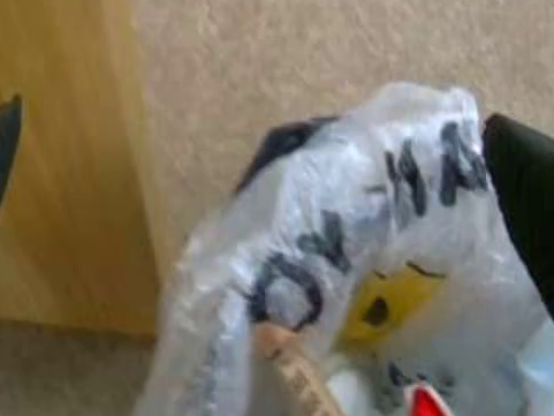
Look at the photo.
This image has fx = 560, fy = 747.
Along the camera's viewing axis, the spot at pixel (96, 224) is 0.303 m out.
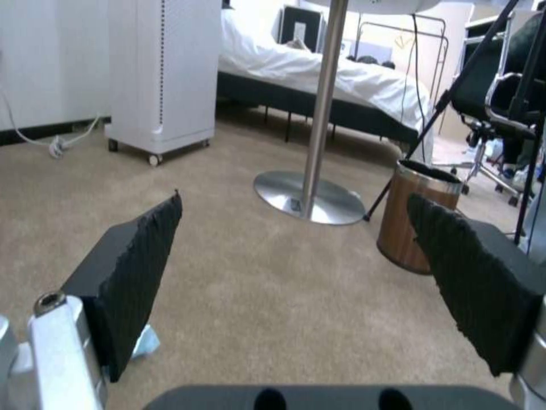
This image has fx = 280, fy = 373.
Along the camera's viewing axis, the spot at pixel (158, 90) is 1.225 m out.
